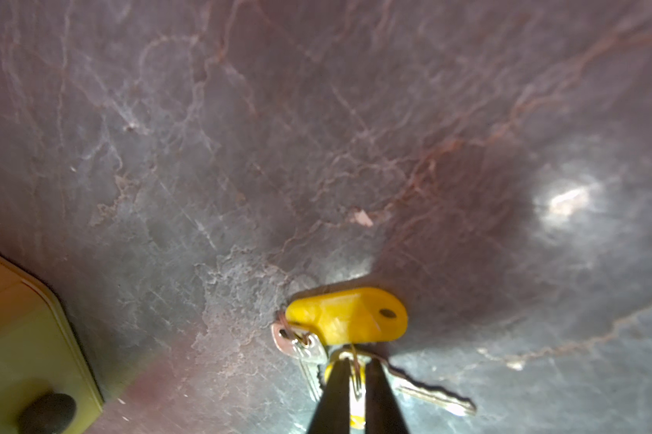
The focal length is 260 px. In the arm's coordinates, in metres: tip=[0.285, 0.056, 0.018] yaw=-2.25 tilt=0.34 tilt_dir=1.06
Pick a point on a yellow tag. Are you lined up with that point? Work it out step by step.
Yellow tag: pixel (362, 315)
Spot straight below the gripper: (360, 359)
Gap right in the image ≈ 0.000 m
Gap up in the image ≈ 0.022 m
Image right, in the arm's axes = (cos(yaw), sin(yaw)) = (cos(-2.25), sin(-2.25)) = (-0.628, -0.778)
Image up, in the arm's axes = (-sin(yaw), cos(yaw)) = (0.778, -0.628)
Move = gap right × image right + gap up × image up = 0.000 × (-0.628, -0.778) + 0.022 × (0.778, -0.628) = (0.017, -0.014) m
Goal = tip + move = (0.285, 0.056) + (0.017, -0.014) = (0.302, 0.042) m
Length of the move = √(0.017² + (-0.014)²) = 0.022 m
Lined up (within 0.02 m)? 0.022 ≥ 0.02, so no
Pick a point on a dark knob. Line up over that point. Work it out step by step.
Dark knob: pixel (44, 420)
Spot straight below the gripper: (360, 359)
Gap right in the image ≈ -0.223 m
Gap up in the image ≈ -0.116 m
Image right, in the arm's axes = (cos(yaw), sin(yaw)) = (cos(-2.25), sin(-2.25)) = (-0.628, -0.778)
Image up, in the arm's axes = (-sin(yaw), cos(yaw)) = (0.778, -0.628)
Move = gap right × image right + gap up × image up = -0.223 × (-0.628, -0.778) + (-0.116) × (0.778, -0.628) = (0.050, 0.246) m
Goal = tip + move = (0.285, 0.056) + (0.050, 0.246) = (0.335, 0.302) m
Length of the move = √(0.050² + 0.246²) = 0.251 m
Lined up to begin with (within 0.02 m)? 0.251 ≥ 0.02, so no
